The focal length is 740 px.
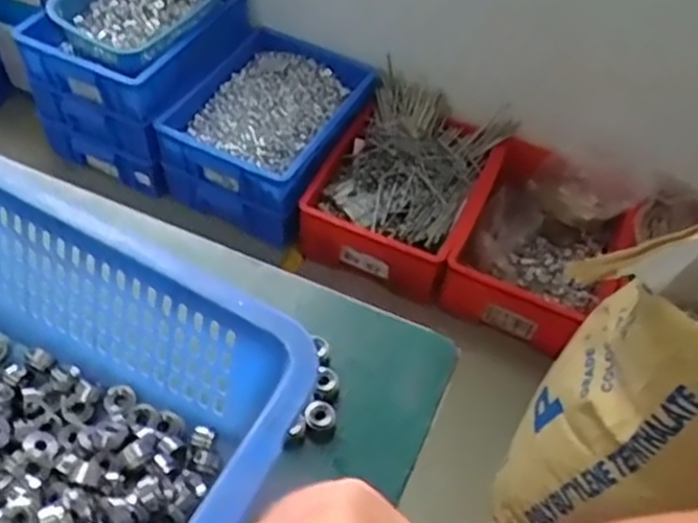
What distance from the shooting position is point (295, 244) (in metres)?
1.600

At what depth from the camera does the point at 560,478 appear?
107.4 centimetres

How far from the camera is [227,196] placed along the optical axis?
63.87 inches

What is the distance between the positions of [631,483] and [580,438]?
3.68 inches

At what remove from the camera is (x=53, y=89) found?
5.255ft

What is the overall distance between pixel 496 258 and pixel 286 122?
0.551 metres

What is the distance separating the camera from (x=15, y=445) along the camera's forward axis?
45.2cm

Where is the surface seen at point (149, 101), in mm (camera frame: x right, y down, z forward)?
(-414, -332, 1548)

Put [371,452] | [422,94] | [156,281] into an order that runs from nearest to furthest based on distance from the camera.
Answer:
[156,281] → [371,452] → [422,94]

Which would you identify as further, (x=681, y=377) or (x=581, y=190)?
(x=581, y=190)

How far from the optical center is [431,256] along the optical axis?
141.8 cm

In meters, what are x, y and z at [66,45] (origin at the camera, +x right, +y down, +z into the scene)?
(-0.597, -0.456, 1.570)

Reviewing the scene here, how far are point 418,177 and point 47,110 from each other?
84.2 cm

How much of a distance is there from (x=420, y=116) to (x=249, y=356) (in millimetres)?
1517

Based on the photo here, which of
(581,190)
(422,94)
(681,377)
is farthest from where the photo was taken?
(422,94)

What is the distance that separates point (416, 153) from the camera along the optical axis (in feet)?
5.375

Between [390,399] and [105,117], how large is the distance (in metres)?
1.292

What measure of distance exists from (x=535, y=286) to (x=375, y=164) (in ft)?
1.408

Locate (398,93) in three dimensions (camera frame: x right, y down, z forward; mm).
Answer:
(125, -422, 1873)

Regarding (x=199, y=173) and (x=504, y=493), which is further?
(x=199, y=173)

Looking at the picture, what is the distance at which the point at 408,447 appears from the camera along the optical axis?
47.8cm

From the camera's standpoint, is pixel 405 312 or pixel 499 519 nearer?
pixel 499 519

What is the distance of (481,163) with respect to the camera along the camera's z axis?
5.302 ft
